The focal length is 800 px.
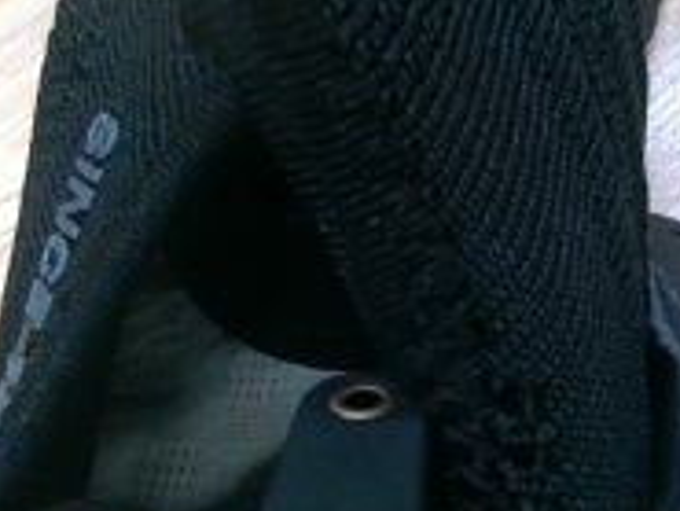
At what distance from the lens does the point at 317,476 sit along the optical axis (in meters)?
0.07

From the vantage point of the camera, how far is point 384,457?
6.8 centimetres

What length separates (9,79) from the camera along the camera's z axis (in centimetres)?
21.1

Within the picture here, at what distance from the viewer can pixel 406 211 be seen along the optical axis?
0.07 m

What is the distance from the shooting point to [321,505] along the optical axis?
6.3 centimetres

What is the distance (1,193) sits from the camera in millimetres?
192

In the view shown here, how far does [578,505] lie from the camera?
2.79 inches

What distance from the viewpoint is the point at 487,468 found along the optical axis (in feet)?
0.23

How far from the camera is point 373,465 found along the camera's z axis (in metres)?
0.07
